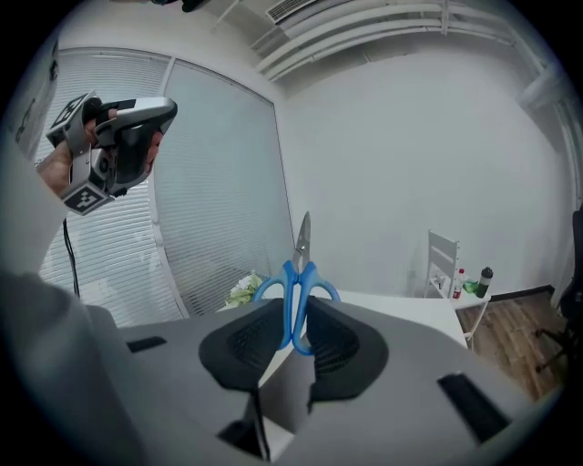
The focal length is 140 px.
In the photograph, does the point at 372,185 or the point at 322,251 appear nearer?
the point at 372,185

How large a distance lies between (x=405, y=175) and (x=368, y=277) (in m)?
0.975

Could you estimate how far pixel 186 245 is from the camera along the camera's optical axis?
63.6cm

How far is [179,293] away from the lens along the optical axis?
1.934 feet

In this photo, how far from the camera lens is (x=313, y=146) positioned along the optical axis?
1.212 meters

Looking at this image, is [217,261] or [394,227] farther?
[394,227]

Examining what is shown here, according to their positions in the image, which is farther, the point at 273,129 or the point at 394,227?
the point at 273,129

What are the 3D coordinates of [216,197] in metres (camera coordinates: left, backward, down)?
(0.480, -0.780, -0.217)

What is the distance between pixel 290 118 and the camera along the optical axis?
4.065 feet

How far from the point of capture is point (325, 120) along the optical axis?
112.2 cm

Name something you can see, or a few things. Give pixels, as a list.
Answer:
- scissors (296, 292)

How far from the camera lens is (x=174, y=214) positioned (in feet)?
1.920

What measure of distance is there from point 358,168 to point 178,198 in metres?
1.348

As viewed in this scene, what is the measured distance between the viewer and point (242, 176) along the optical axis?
0.932 m

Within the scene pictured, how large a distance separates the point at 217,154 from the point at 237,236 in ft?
1.863

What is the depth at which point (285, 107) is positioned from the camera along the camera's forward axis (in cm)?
123.4

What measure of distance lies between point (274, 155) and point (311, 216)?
69.1 centimetres

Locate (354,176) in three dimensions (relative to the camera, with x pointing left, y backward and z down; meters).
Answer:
(-0.551, -1.128, -0.510)
